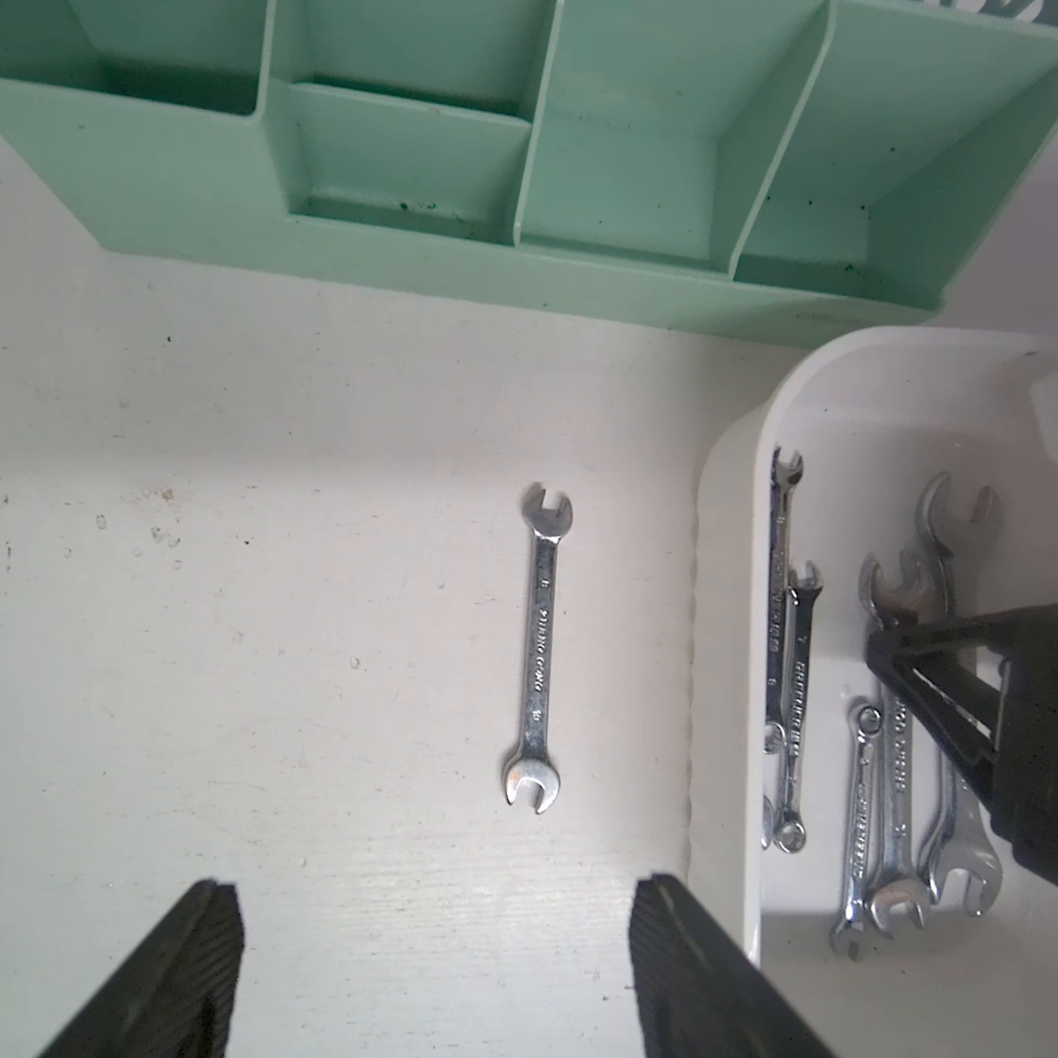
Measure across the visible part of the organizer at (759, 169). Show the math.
Actual size ≈ 32.8 cm
Edge pixels: (37, 172), (1023, 172)
Size in the image = 1023 − 37 = 986 px
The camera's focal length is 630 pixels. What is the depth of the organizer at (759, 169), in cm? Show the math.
Distance from the camera = focal length × actual size ÷ size in the image = 630 × 32.8 ÷ 986 = 21.0 cm
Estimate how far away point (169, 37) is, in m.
0.225
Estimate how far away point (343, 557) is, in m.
0.256
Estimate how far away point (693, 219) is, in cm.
24.4
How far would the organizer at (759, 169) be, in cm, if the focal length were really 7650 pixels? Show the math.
Distance from the camera = focal length × actual size ÷ size in the image = 7650 × 32.8 ÷ 986 = 254.5 cm
